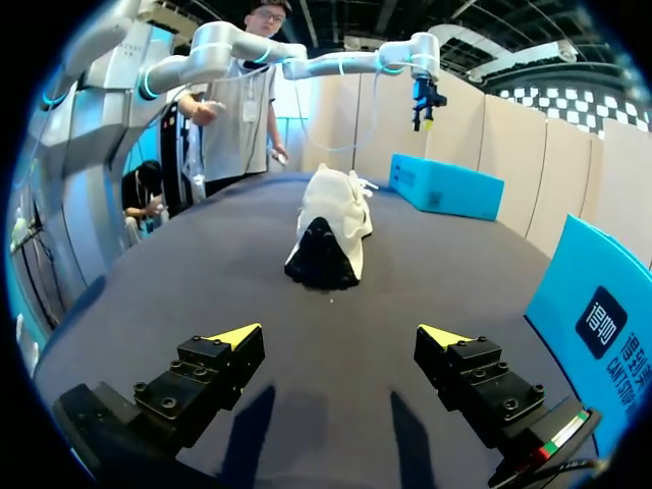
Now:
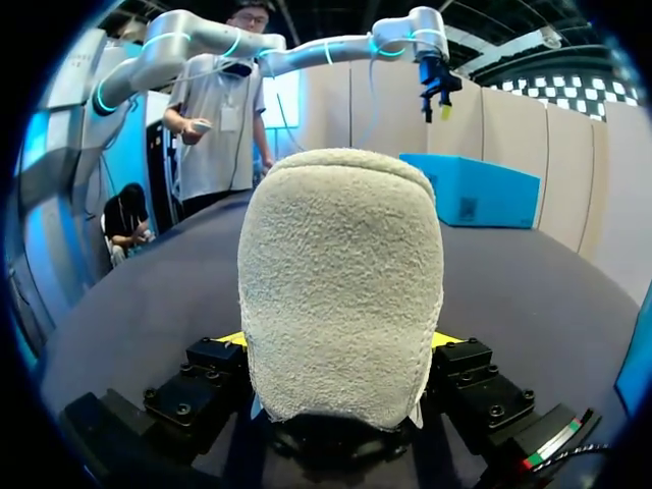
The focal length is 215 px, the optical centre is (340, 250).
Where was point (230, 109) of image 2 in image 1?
[250, 102]
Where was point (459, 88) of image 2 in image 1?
[445, 104]
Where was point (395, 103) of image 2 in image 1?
[400, 104]
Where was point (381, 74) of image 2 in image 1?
[389, 76]
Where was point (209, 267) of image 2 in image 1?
[253, 221]
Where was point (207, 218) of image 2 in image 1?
[237, 193]
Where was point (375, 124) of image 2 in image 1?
[379, 122]
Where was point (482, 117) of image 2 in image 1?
[482, 123]
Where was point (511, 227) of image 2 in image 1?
[473, 217]
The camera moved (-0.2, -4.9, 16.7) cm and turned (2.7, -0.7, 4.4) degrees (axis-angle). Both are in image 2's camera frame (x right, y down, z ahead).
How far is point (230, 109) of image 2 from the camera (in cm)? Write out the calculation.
Same point in image 1: (250, 102)
Lens distortion: too large to triangulate
Estimated depth: about 67.3 cm
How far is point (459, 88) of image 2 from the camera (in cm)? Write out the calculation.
Same point in image 1: (445, 104)
Lens distortion: too large to triangulate
Estimated depth: about 37.4 cm
